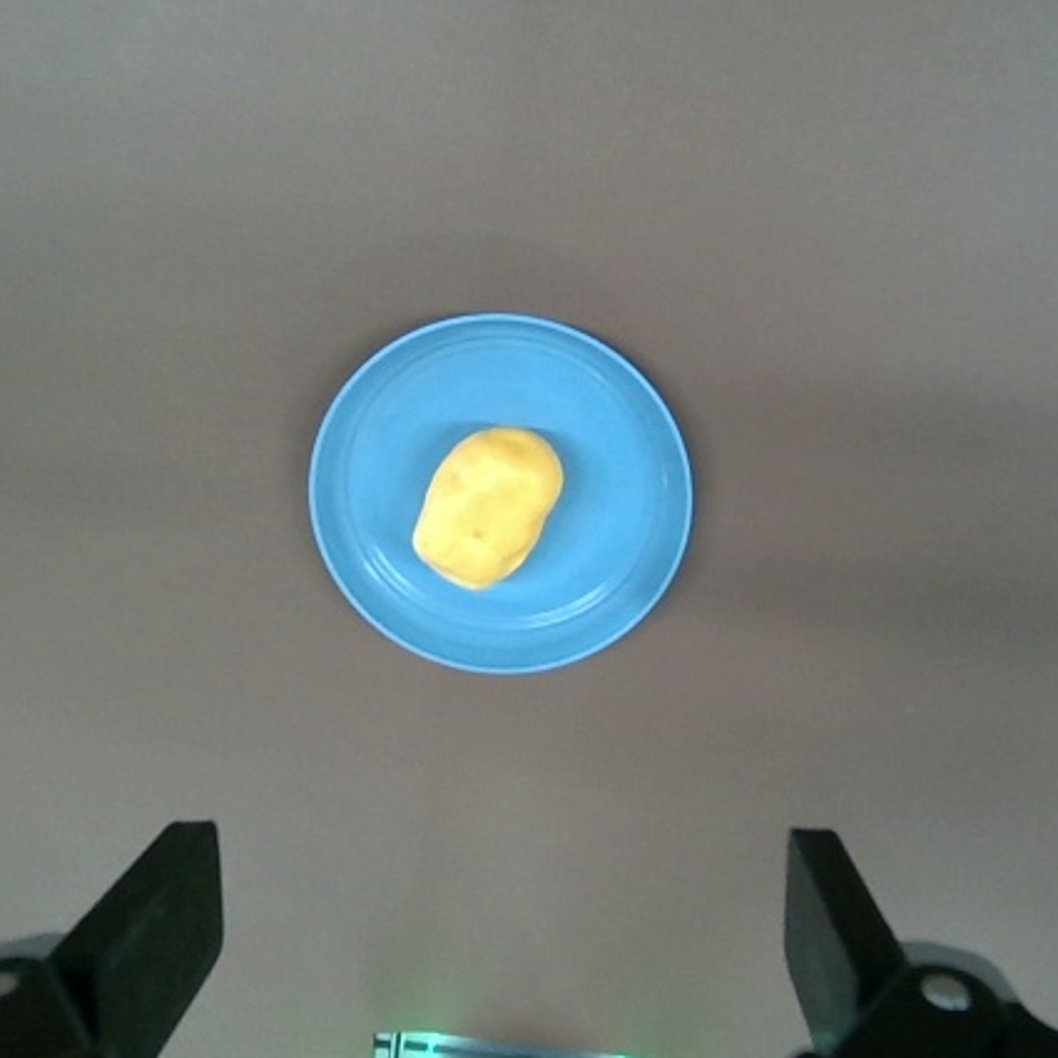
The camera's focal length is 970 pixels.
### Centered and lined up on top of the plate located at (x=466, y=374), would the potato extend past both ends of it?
No

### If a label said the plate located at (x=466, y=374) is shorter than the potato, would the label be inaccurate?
Yes

